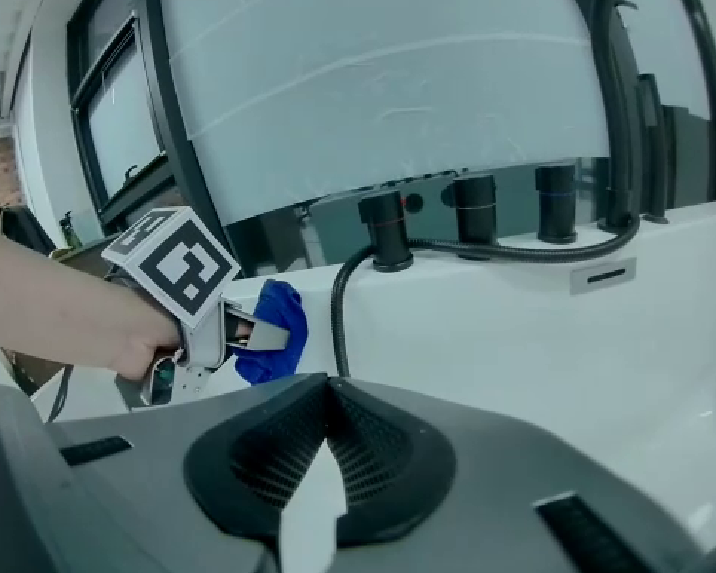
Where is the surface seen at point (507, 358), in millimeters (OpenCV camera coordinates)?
(173, 85, 234)

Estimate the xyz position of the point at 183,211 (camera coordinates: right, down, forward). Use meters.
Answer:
(-0.130, -0.054, 0.132)

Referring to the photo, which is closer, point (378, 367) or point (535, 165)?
point (378, 367)

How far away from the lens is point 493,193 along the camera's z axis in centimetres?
19.1

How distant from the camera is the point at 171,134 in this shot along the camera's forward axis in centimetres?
57.4

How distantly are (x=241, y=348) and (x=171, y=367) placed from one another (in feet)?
0.259

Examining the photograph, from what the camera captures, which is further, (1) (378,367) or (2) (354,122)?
(2) (354,122)

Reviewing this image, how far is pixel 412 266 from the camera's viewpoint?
0.241 meters

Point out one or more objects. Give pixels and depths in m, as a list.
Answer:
- blue cloth [293,313]: 0.255 m

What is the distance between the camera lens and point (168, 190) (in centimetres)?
76.5

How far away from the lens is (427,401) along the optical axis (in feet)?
0.272

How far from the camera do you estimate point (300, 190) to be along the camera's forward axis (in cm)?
71.3

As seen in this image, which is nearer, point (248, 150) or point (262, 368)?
point (262, 368)

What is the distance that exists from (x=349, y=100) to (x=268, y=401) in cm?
76.4

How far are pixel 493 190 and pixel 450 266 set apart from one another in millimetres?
86

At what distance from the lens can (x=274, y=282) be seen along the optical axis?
0.257 meters

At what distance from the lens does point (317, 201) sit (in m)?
0.734

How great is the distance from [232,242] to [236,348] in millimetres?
822
